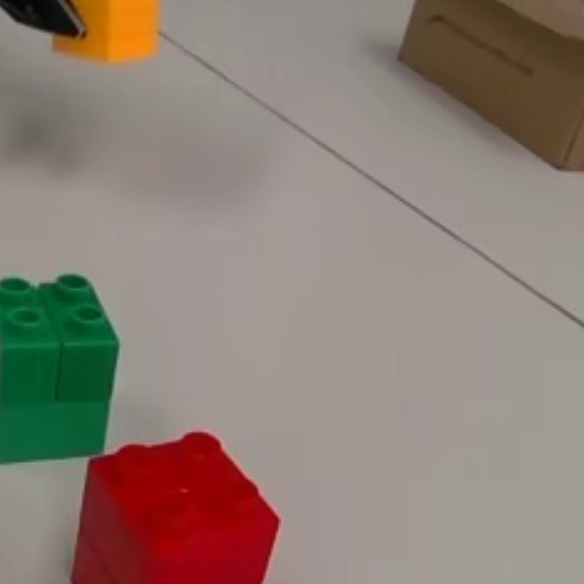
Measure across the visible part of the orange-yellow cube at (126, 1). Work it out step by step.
Physical size ~ 3.6 cm
Edges: (73, 1), (160, 1)
Size in pixels = 160 - 73 = 87 px
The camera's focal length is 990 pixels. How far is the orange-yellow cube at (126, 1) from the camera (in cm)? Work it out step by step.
Distance = focal length * physical size / size in pixels = 990 * 3.6 / 87 = 41.0 cm
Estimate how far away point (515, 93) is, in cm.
58.7
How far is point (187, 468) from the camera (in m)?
0.21
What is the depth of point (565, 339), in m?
0.37
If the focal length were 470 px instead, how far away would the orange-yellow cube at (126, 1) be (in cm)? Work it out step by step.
Distance = focal length * physical size / size in pixels = 470 * 3.6 / 87 = 19.4 cm
